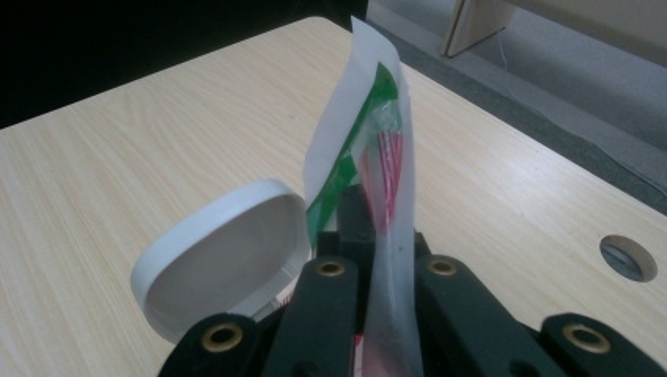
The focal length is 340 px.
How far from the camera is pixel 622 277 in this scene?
12.32 inches

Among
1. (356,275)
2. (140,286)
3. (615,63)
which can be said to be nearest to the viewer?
(356,275)

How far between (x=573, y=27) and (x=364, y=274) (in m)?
1.689

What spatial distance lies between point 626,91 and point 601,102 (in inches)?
7.79

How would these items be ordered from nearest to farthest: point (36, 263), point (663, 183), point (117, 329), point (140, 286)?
point (140, 286)
point (117, 329)
point (36, 263)
point (663, 183)

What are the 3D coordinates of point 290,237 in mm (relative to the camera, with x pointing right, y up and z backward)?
(-20, -24, -163)

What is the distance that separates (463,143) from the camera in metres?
0.411

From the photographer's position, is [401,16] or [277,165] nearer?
[277,165]

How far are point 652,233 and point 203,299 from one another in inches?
16.90

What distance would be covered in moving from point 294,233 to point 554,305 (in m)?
0.258

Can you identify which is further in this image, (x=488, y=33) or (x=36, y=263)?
(x=488, y=33)

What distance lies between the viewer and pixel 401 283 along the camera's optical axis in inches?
2.90

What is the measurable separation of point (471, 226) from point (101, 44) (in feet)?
1.931

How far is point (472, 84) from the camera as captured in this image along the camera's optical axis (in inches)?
63.51

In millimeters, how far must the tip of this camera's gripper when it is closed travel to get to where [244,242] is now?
54

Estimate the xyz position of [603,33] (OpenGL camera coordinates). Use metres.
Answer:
(1.008, 0.578, -1.266)

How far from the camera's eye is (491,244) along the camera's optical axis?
0.327m

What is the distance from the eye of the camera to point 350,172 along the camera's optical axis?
0.105m

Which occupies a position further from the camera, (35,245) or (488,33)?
(488,33)

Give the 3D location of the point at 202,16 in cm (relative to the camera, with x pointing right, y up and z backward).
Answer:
(-22.9, 30.3, -59.7)

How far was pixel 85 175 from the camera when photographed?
351mm

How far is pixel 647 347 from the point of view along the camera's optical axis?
0.275 meters

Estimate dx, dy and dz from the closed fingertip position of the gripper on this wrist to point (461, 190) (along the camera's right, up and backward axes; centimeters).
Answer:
(12.9, 0.4, -25.2)

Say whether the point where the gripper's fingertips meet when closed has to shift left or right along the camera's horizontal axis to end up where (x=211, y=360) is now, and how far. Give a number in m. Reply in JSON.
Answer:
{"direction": "left", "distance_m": 0.027}

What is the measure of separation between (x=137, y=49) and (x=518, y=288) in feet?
2.075

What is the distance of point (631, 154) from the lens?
4.554 feet

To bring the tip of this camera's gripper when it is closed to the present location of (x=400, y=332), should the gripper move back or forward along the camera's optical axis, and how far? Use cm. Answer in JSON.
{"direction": "back", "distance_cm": 4.2}
